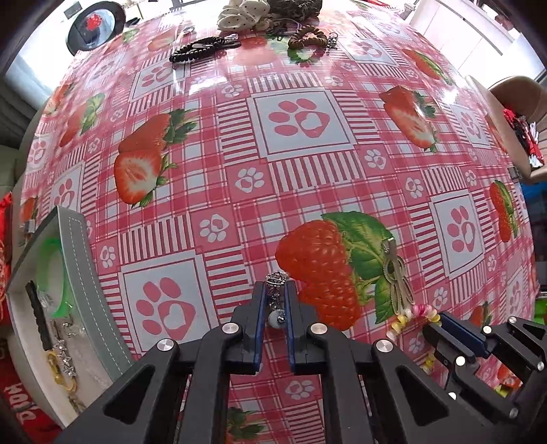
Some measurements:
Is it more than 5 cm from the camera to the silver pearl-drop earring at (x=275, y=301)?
yes

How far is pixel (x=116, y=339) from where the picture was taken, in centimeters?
roughly 11.2 cm

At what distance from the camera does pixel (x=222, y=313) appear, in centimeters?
roughly 12.6 cm

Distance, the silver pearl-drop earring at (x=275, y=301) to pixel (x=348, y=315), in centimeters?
roughly 5.1 cm

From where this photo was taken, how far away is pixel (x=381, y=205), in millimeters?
roughly 140 mm

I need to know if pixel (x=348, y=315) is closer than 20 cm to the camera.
yes

